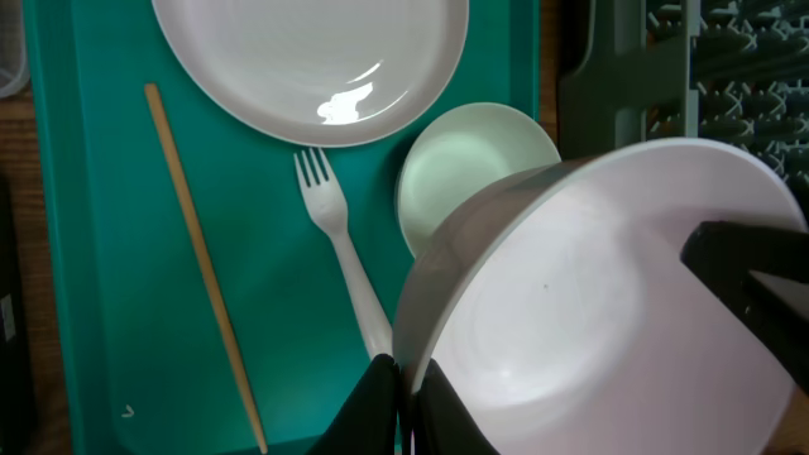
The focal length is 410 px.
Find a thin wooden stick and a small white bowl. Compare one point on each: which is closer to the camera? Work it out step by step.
Thin wooden stick: at (153, 94), depth: about 23.5 cm
Small white bowl: at (484, 143), depth: about 29.6 cm
Compare the depths: 23.5 < 29.6
Answer: thin wooden stick
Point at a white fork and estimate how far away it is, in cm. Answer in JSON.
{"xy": [321, 191], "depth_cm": 26.6}
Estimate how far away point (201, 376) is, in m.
0.260
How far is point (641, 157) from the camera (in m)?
0.102
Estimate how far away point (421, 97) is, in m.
0.274
